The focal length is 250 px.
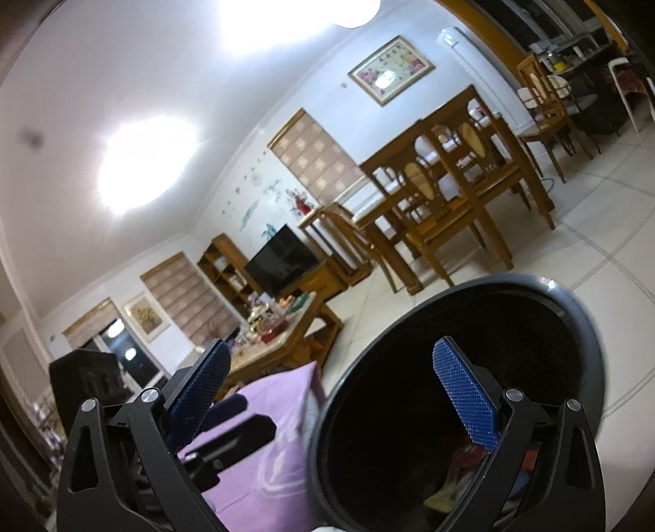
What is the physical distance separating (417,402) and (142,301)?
4.51 m

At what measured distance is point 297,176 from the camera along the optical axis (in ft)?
12.04

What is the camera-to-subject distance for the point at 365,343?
1.96 meters

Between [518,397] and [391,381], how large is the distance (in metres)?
0.26

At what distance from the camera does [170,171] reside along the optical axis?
2730mm

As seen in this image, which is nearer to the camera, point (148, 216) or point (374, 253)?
point (374, 253)

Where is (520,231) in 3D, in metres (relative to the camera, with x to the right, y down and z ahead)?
(1.430, -0.326, 1.484)

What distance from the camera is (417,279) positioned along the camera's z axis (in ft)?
6.72

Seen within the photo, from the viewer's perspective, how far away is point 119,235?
2781 millimetres

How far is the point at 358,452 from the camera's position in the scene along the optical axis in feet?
0.81

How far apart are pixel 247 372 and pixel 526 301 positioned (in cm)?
235.8

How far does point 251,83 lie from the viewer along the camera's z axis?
2418 millimetres

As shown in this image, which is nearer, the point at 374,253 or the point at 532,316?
the point at 532,316

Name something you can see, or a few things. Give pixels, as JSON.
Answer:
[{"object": "bin", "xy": [581, 351]}]

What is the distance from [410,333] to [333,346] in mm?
2122

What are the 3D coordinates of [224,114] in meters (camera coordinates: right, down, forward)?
(-1.373, -2.096, 2.630)

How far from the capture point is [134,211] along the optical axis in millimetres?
2743

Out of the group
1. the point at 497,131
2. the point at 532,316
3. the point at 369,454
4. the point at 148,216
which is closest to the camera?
the point at 532,316
